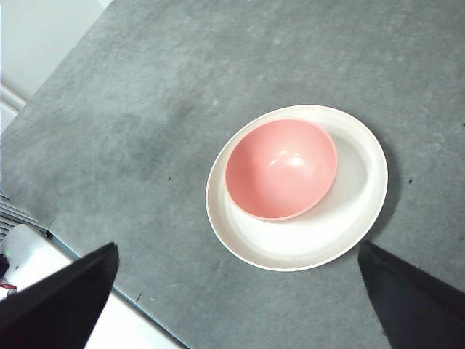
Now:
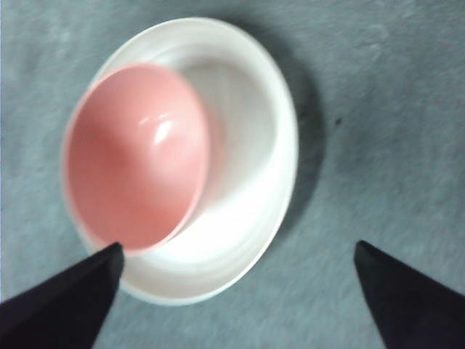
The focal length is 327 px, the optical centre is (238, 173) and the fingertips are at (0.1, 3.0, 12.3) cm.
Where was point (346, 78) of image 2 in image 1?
[417, 158]
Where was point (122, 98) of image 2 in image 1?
[270, 137]
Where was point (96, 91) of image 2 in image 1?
[257, 129]
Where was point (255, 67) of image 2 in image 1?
[357, 139]
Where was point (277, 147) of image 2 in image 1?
[368, 187]
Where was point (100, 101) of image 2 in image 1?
[256, 136]
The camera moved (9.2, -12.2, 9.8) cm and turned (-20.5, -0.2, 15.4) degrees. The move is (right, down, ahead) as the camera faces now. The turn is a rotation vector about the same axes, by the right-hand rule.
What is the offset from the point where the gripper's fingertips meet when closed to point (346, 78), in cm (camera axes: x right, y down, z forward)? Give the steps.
Match in image 1: (417, 158)
Lens distortion: small
Corrected for the turn = (417, 158) rotated by (20.5, 0.2, -15.4) degrees = (411, -21)
Disparity in y = -21 − 78 = -99 px
Pixels from centre = -21 − 173 = -194 px
Depth = (focal length × move down − pixels from centre × move ahead) / disparity = (327 × (-12.2) − (-194) × 9.8) / (-99) = (-3989.4 − (-1901.2)) / (-99) = -2088.2 / (-99) = 21.1 cm
Right of the camera = (x − centre x) × depth / focal length = (346 − 238) × 21.1 / 327 = 7.0 cm
Down from the camera = (y − centre y) × depth / focal length = (78 − 173) × 21.1 / 327 = -6.1 cm
From the fingertips = (right, down, depth) − fingertips = (7.0, -6.1, 21.1) − (0.1, 3.0, 12.3) = (6.9, -9.1, 8.8) cm
Between the fingers? no
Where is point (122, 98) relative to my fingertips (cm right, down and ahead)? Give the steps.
Match in image 1: (270, 137)
Lens distortion: small
Corrected for the turn = (270, 137) rotated by (20.5, 0.2, -15.4) degrees = (246, 1)
Disparity in x = 246 − 122 = 124 px
Pixels from centre = 246 − 238 = 8 px
Depth = (focal length × move right − pixels from centre × move ahead) / disparity = (327 × 9.2 − 8 × 9.8) / 124 = (3008.4 − 78.4) / 124 = 2930 / 124 = 23.6 cm
Right of the camera = (x − centre x) × depth / focal length = (122 − 238) × 23.6 / 327 = -8.4 cm
Down from the camera = (y − centre y) × depth / focal length = (98 − 173) × 23.6 / 327 = -5.4 cm
From the fingertips = (right, down, depth) − fingertips = (-8.4, -5.4, 23.6) − (0.1, 3.0, 12.3) = (-8.5, -8.4, 11.3) cm
Between the fingers? no
